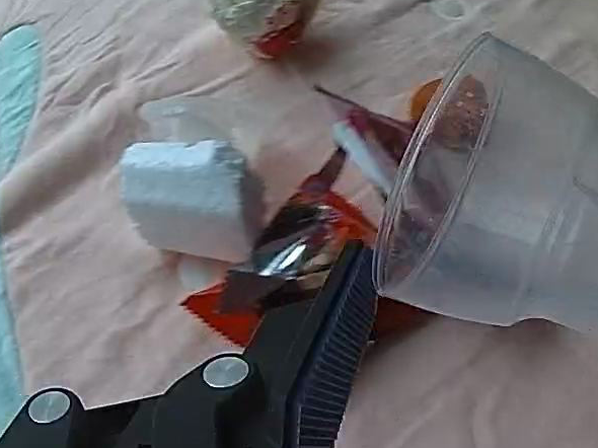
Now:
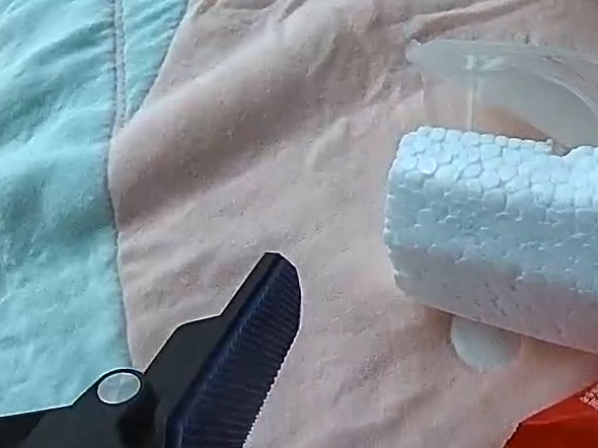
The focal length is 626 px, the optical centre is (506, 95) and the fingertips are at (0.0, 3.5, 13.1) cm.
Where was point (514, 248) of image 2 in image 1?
[171, 195]
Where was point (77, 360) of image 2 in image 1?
out of view
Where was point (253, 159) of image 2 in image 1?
[74, 189]
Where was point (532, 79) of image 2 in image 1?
[200, 119]
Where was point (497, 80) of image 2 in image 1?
[175, 121]
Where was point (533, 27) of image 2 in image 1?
[232, 96]
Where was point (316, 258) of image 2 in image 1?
[106, 236]
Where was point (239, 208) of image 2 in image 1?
[67, 216]
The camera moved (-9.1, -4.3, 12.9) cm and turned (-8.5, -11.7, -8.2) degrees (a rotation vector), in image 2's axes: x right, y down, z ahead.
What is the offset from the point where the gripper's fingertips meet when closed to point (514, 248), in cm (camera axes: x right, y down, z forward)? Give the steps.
In image 1: (171, 195)
Lens distortion: too large to triangulate
Depth by eye ≈ 12.1 cm
Right of the camera = (x - centre x) * depth / focal length = (514 - 506) * 12.1 / 626 = 0.2 cm
Down from the camera = (y - centre y) * depth / focal length = (248 - 95) * 12.1 / 626 = 3.0 cm
From the fingertips = (right, down, depth) - fingertips = (0.2, 3.0, 12.1) - (0.0, 3.5, 13.1) = (0.2, -0.5, -1.0) cm
Between the fingers? yes
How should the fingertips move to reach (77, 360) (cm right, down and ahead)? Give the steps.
In image 1: out of view, so can't triangulate
Depth by eye ≈ 14.0 cm
Right of the camera ≈ -12.7 cm
Down from the camera ≈ 7.8 cm
From the fingertips = (right, down, depth) - fingertips = (-12.7, 7.8, 14.0) - (0.0, 3.5, 13.1) = (-12.7, 4.3, 0.9) cm
Between the fingers? no
